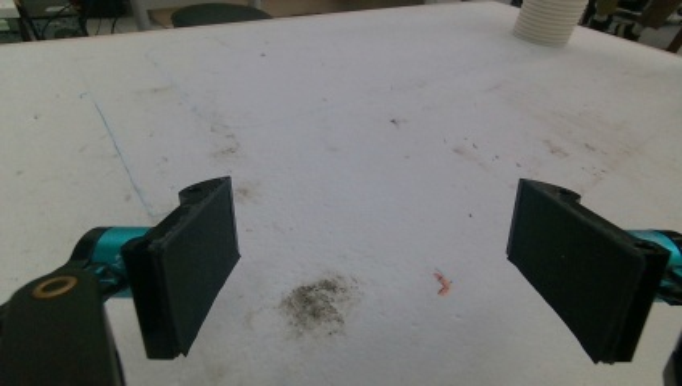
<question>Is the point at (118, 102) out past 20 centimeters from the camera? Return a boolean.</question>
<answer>True</answer>
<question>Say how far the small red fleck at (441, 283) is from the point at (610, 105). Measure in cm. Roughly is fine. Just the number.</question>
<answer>30</answer>
